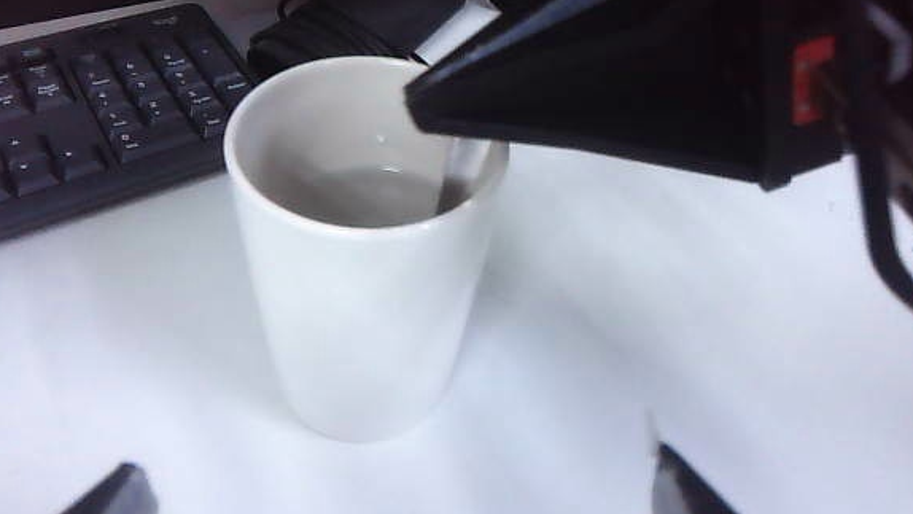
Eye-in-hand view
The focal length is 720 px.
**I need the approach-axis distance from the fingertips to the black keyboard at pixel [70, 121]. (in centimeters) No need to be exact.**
Approximately 24 centimeters.

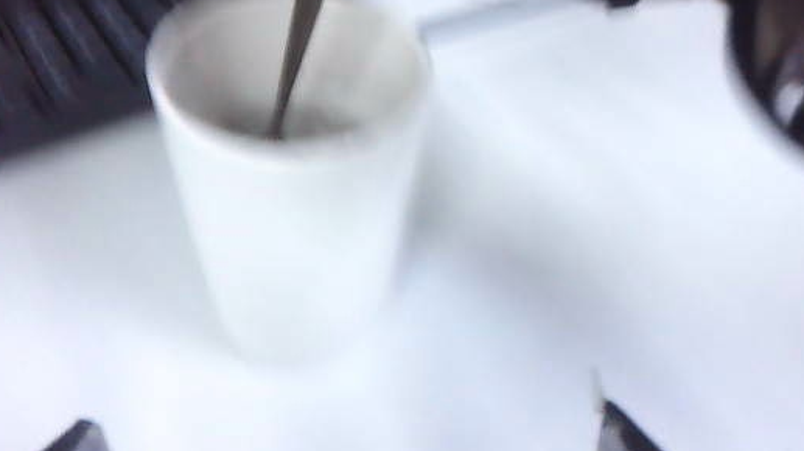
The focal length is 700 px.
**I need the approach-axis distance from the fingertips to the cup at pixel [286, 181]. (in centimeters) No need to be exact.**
Approximately 9 centimeters.

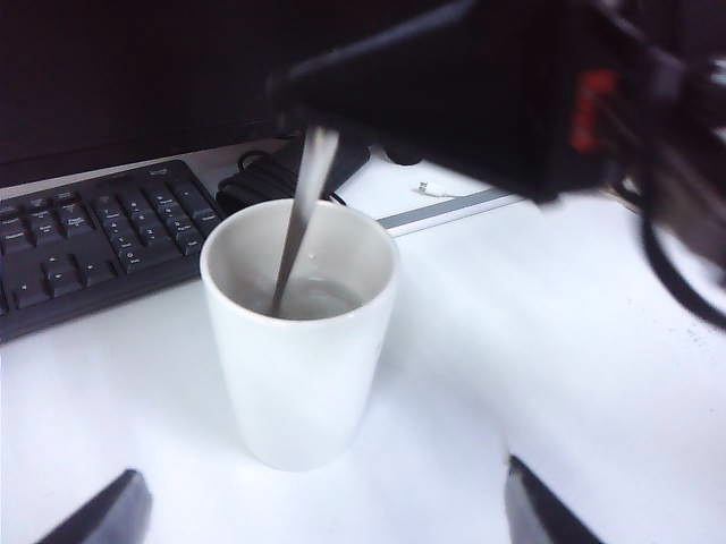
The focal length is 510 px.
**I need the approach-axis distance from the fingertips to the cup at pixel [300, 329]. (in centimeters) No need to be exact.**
Approximately 9 centimeters.

